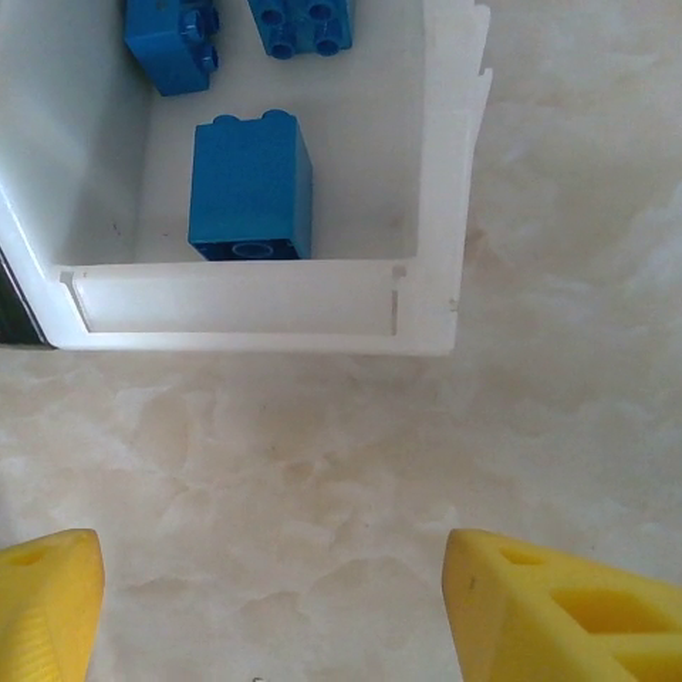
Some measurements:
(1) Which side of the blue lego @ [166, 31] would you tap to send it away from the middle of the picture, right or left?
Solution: right
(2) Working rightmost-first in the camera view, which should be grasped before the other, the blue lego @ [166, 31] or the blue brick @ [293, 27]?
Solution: the blue brick
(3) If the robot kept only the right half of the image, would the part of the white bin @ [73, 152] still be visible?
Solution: no
